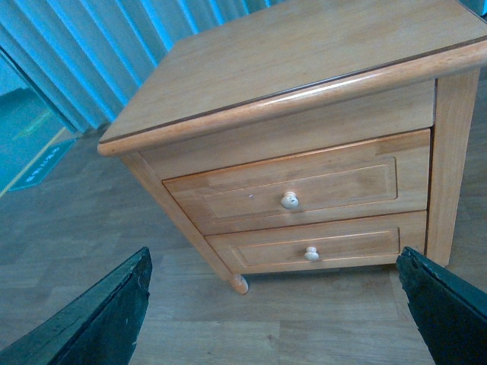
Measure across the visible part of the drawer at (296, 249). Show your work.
Actual span ≈ 36.9 cm
Opposite edges: (222, 258), (424, 235)
Span in the image = √((424 − 222)² + (258 − 235)²) = 203 px
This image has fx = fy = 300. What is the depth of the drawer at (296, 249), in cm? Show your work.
Depth = focal length × actual span / span in the image = 300 × 36.9 / 203 = 54.5 cm
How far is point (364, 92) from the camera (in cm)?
31.3
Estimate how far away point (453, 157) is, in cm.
37.0
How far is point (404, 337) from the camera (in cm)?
55.9
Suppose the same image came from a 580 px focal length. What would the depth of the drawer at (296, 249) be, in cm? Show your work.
Depth = focal length × actual span / span in the image = 580 × 36.9 / 203 = 105.4 cm
